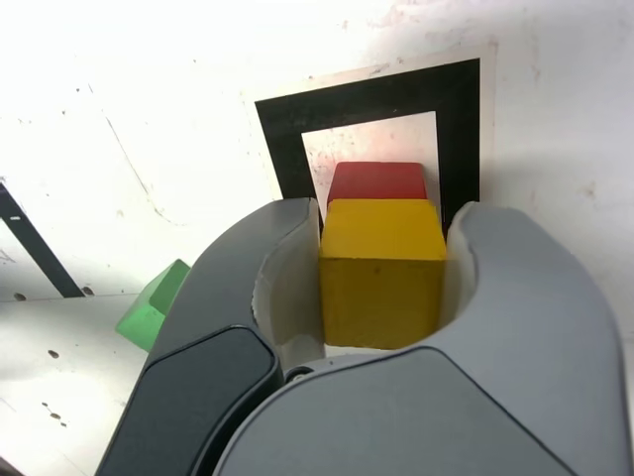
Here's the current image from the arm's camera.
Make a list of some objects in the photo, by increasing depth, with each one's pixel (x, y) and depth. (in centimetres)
- red block: [361, 179], 17.0 cm
- green block: [142, 323], 22.1 cm

